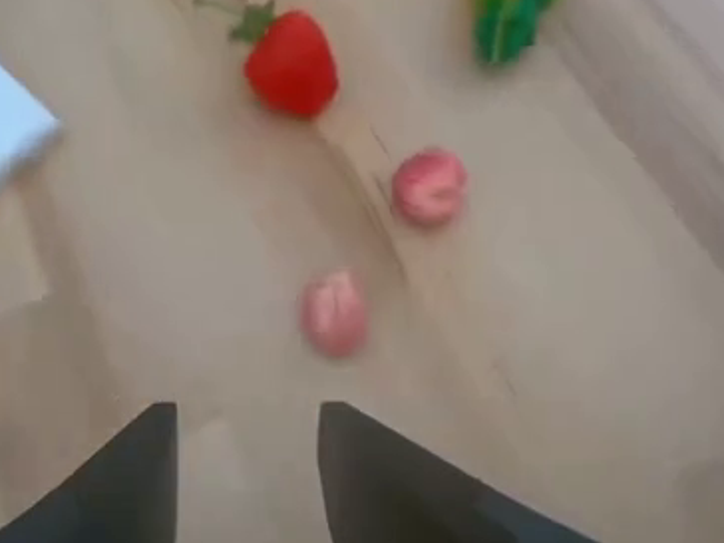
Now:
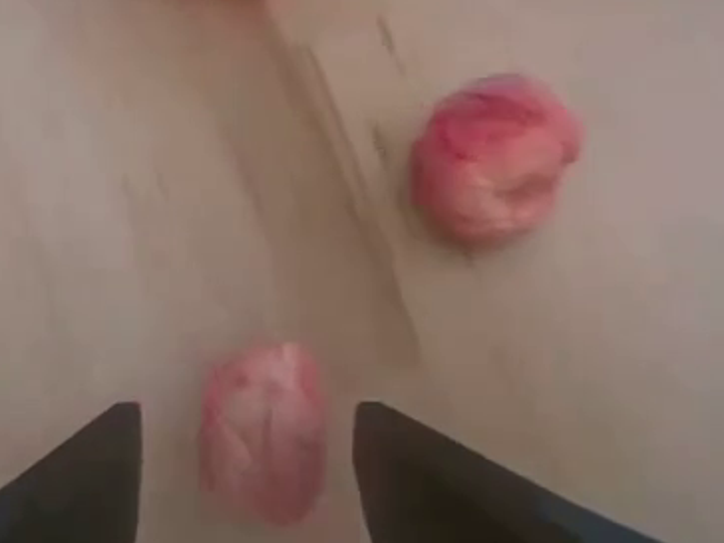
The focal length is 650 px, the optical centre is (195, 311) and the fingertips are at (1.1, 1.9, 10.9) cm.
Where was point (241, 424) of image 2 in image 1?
[323, 303]
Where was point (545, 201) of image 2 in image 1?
[455, 201]
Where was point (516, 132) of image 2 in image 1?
[434, 169]
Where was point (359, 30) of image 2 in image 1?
[363, 135]
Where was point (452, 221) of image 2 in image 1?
[412, 210]
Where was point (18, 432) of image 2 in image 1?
[220, 337]
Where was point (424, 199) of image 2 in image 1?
[399, 202]
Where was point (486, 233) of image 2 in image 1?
[428, 215]
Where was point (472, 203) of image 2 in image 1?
[419, 201]
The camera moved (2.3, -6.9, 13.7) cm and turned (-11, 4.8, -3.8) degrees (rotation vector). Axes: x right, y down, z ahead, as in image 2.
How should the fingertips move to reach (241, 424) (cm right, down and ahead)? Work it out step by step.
Same point in image 1: (323, 303)
Lens distortion: small
With the camera's turn undone = (323, 303) rotated by (11, -4.8, 3.8) degrees = (273, 184)
Disparity in y = 184 - 424 = -240 px
Pixels from centre = 184 - 311 = -127 px
Depth = (focal length · move down - pixels from centre · move ahead) / disparity = (650 · (-6.9) - (-127) · 13.7) / (-240) = (-4485 - (-1739.9)) / (-240) = -2745.1 / (-240) = 11.4 cm
Right of the camera = (x - centre x) · depth / focal length = (241 - 195) · 11.4 / 650 = 0.8 cm
Down from the camera = (y - centre y) · depth / focal length = (424 - 311) · 11.4 / 650 = 2.0 cm
Offset = (right, down, depth) - fingertips = (0.8, 2.0, 11.4) - (1.1, 1.9, 10.9) = (-0.3, 0.1, 0.5) cm
Between the fingers? yes
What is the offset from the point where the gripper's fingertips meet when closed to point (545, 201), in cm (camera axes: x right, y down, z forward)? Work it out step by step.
Same point in image 1: (455, 201)
Lens distortion: small
With the camera's turn undone = (455, 201) rotated by (11, -4.8, 3.8) degrees = (416, 89)
Disparity in x = 416 - 545 = -129 px
Pixels from centre = 416 - 195 = 221 px
Depth = (focal length · move right - pixels from centre · move ahead) / disparity = (650 · 2.3 - 221 · 13.7) / (-129) = (1495 - 3027.7) / (-129) = -1532.7 / (-129) = 11.9 cm
Right of the camera = (x - centre x) · depth / focal length = (545 - 195) · 11.9 / 650 = 6.4 cm
Down from the camera = (y - centre y) · depth / focal length = (201 - 311) · 11.9 / 650 = -2.0 cm
Offset = (right, down, depth) - fingertips = (6.4, -2.0, 11.9) - (1.1, 1.9, 10.9) = (5.3, -3.9, 1.0) cm
Between the fingers? no
